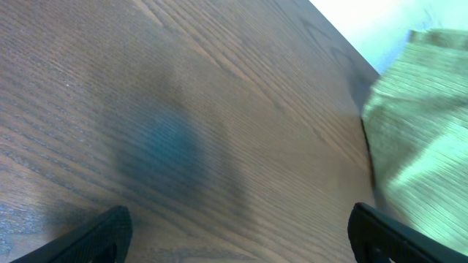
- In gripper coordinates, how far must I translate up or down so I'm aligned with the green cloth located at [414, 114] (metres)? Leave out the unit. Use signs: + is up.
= -0.069
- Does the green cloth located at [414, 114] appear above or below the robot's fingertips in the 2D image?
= above
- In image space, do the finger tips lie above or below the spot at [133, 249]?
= above
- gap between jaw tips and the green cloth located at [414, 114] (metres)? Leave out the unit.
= 0.411
